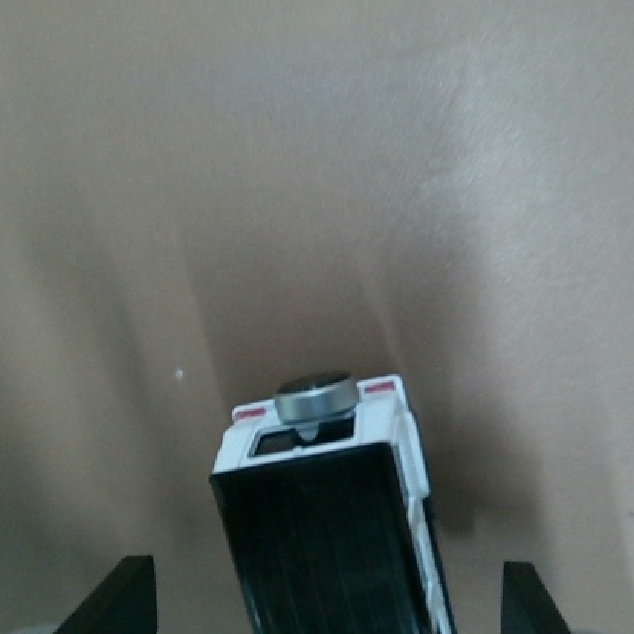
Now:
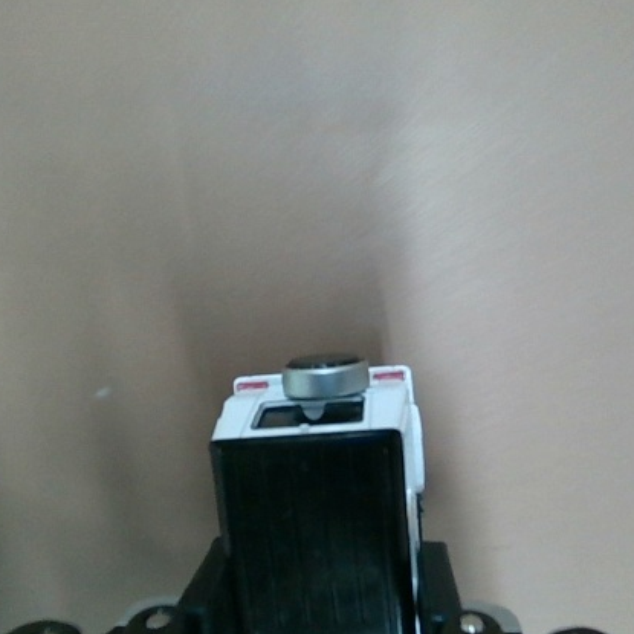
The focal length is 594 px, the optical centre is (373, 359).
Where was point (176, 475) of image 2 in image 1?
hidden
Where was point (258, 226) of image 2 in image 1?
[337, 167]
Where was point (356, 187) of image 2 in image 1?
[443, 110]
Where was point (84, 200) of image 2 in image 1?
[148, 159]
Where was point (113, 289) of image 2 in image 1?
[187, 254]
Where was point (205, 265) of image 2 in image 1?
[282, 216]
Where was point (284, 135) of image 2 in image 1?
[358, 59]
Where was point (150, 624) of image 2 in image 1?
on the gripper
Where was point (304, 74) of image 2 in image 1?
out of view
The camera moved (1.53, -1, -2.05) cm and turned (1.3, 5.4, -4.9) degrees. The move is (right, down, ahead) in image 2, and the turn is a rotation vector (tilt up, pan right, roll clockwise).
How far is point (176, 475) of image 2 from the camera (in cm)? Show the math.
Match in image 1: hidden, so can't triangulate
Estimated depth ≈ 20.3 cm
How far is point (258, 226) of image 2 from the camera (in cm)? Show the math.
Match in image 1: (337, 167)
Lens distortion: small
With the camera's turn undone = (337, 167) rotated by (-1.3, -5.4, 4.9) degrees = (297, 175)
Parallax in y = 175 − 226 = -51 px
Pixels from centre = 175 − 359 = -184 px
Depth = (focal length × move down − pixels from centre × move ahead) ÷ parallax = (594 × (-1) − (-184) × (-2.05)) ÷ (-51) = (-594 − 377.2) ÷ (-51) = -971.2 ÷ (-51) = 19.0 cm
